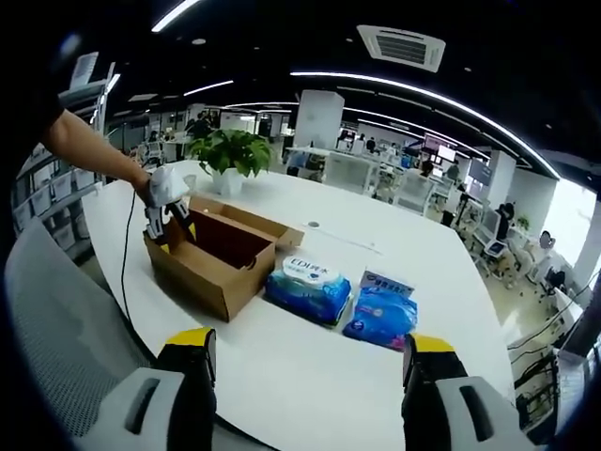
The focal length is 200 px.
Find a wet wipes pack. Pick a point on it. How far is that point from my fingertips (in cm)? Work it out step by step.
Where the fingertips would meet: pixel (326, 322), depth ≈ 12.8 cm
Wet wipes pack: pixel (309, 286), depth ≈ 33.0 cm
Ahead = object depth - fingertip depth = 33.0 - 12.8 = 20.2 cm
Right of the fingertips ≈ -1.2 cm
Down from the fingertips ≈ 2.1 cm
Total distance = sqrt(ahead^2 + right^2 + down^2) = sqrt(20.2^2 + (-1.2)^2 + 2.1^2) = 20.3 cm
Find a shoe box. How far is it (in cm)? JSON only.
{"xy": [221, 254], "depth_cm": 45.6}
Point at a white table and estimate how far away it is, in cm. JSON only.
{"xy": [310, 375], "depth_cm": 24.9}
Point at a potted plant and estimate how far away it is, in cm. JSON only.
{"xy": [231, 155], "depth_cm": 70.7}
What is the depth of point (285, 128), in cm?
533.7
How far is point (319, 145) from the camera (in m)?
5.216
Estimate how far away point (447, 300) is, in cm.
42.9
